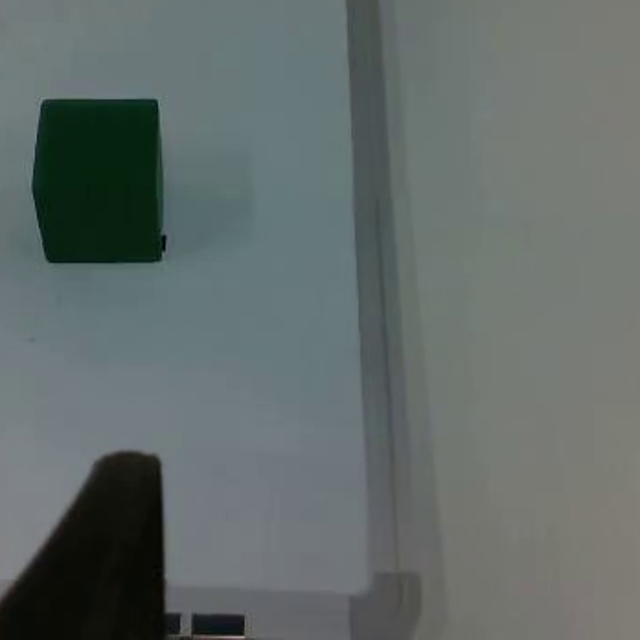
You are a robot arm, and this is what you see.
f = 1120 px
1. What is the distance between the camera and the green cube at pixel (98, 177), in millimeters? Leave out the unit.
430
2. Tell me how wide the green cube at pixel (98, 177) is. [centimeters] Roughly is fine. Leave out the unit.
5
